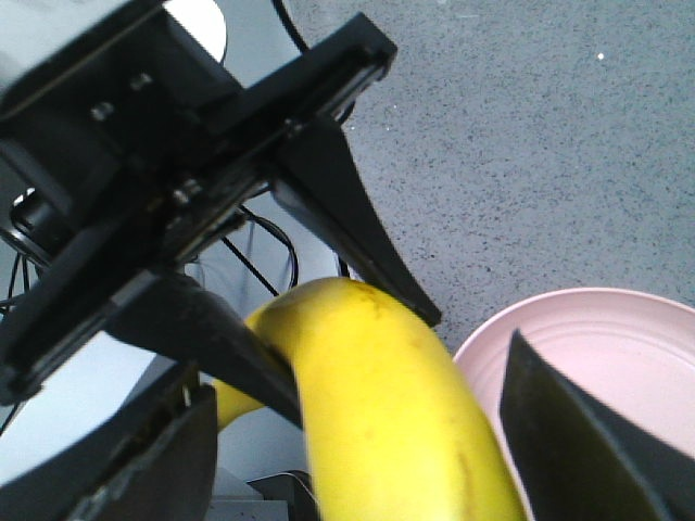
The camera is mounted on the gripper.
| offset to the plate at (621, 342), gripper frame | right 6.5 inches, down 3.9 inches, forward 7.6 inches |
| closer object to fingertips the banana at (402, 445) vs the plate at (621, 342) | the banana |
